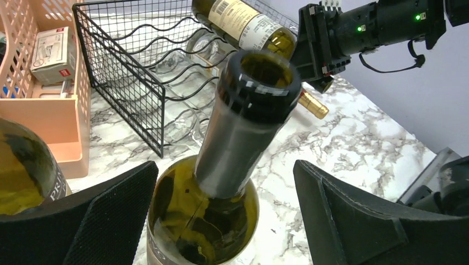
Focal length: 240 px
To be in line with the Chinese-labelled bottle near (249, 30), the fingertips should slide 3.1 cm to the right.
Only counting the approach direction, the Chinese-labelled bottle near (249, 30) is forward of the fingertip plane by 29.9 cm.
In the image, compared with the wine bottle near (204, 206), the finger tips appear higher.
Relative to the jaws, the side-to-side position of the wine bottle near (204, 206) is 1.0 cm to the left.
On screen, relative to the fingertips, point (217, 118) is higher.
